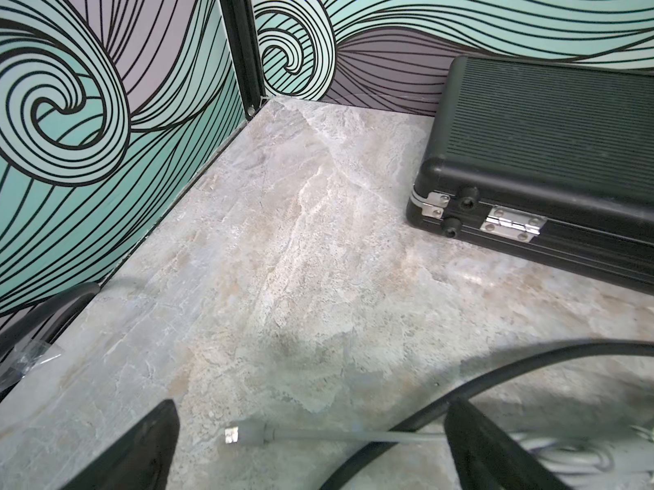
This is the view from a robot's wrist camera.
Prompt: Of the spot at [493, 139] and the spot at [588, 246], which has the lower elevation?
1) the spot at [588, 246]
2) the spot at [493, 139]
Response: 1) the spot at [588, 246]

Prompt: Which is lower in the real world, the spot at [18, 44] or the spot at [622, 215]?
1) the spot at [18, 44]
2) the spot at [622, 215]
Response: 2) the spot at [622, 215]

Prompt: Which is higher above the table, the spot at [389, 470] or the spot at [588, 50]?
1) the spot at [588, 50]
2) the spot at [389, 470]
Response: 1) the spot at [588, 50]

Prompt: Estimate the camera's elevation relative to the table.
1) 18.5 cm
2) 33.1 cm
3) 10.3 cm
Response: 1) 18.5 cm

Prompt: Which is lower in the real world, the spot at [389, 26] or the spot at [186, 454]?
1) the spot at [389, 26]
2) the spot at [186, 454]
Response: 2) the spot at [186, 454]

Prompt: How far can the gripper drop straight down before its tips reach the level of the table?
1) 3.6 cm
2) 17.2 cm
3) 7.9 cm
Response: 3) 7.9 cm

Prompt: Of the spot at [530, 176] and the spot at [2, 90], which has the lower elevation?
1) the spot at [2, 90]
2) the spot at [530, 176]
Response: 2) the spot at [530, 176]

